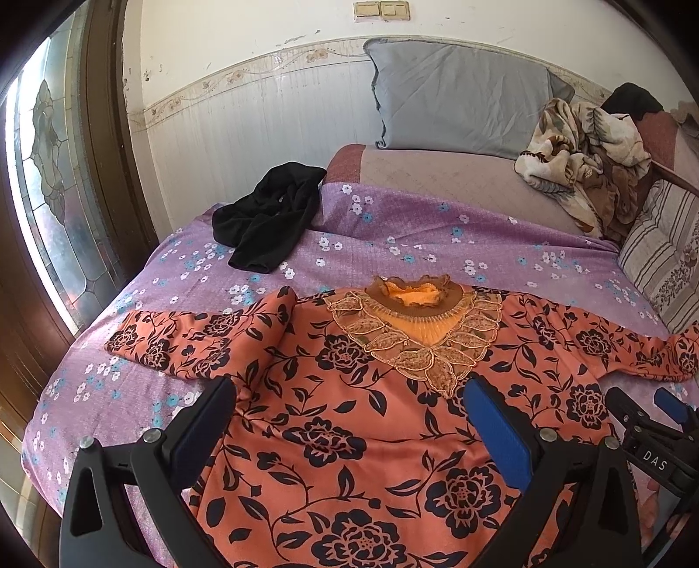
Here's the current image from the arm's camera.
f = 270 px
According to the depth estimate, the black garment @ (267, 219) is 56.3 cm from the camera.
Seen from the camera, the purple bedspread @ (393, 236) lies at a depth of 59.5 cm.
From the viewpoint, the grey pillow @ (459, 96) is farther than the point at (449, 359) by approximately 24.5 cm.
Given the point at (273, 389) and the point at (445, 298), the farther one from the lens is the point at (445, 298).
